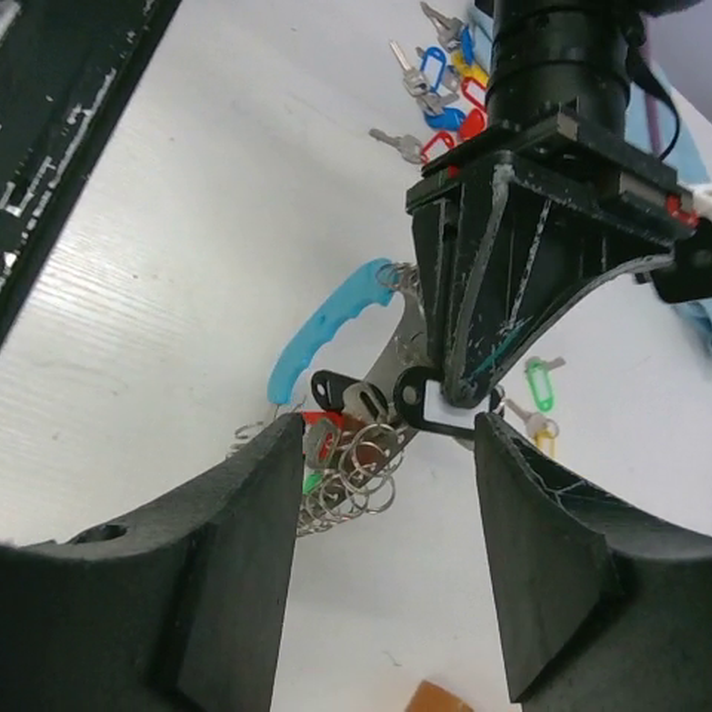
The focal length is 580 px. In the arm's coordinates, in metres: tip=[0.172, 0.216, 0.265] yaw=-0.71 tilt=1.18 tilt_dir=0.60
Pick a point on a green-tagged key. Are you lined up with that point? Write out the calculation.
Green-tagged key: pixel (537, 370)
Spot straight below the gripper: (175, 457)
Error right in the image ≈ 0.319 m
Error up in the image ≈ 0.088 m
Image right, in the arm's axes = (cos(yaw), sin(yaw)) = (cos(-0.71), sin(-0.71)) = (0.758, -0.652)
Image up, in the arm's axes = (-sin(yaw), cos(yaw)) = (0.652, 0.758)
Move = error right × image right + error up × image up = 0.319 × (0.758, -0.652) + 0.088 × (0.652, 0.758) = (0.299, -0.141) m
New position = tip + move = (0.172, 0.216) + (0.299, -0.141) = (0.471, 0.075) m
Length of the move = √(0.299² + (-0.141)²) = 0.331 m
Lined up (within 0.02 m)? 0.331 ≥ 0.02, so no
